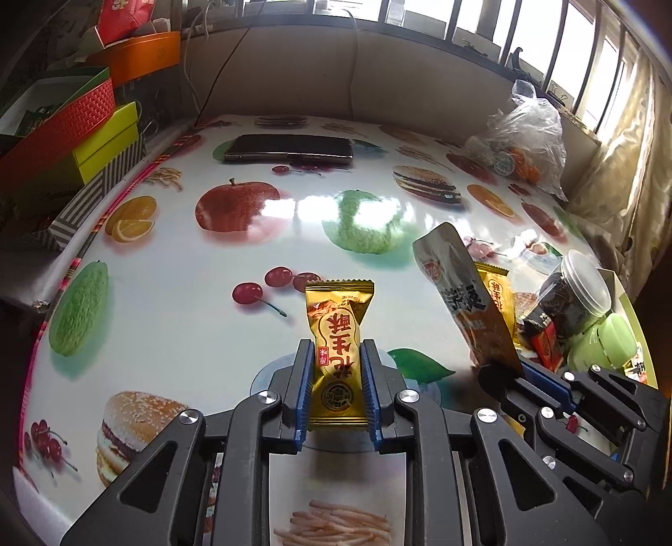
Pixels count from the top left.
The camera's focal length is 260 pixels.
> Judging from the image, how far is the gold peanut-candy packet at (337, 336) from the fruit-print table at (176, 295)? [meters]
approx 0.120 m
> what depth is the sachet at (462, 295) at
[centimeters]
Depth: 11.7 cm.
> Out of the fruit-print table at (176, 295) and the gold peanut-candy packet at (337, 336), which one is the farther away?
The more distant is the fruit-print table.
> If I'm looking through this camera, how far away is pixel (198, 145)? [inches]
About 12.0 in from the camera.
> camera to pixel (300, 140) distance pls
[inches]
Close to 12.2 in.
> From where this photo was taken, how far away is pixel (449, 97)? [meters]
Estimated at 0.396 m.
